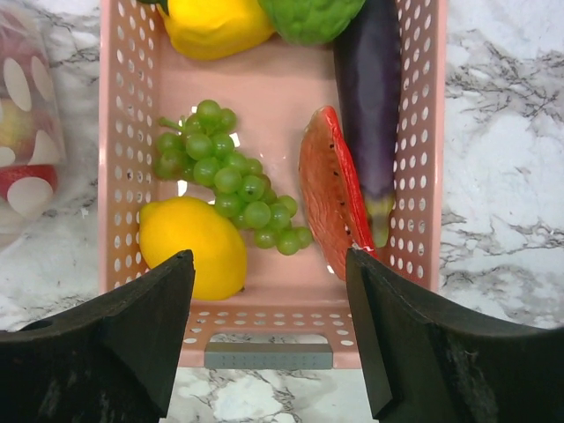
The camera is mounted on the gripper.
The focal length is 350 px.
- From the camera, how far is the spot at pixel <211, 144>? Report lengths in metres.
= 0.242
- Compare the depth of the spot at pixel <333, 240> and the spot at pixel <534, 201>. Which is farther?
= spot at pixel <534, 201>
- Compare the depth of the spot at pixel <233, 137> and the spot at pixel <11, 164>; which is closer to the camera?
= spot at pixel <11, 164>
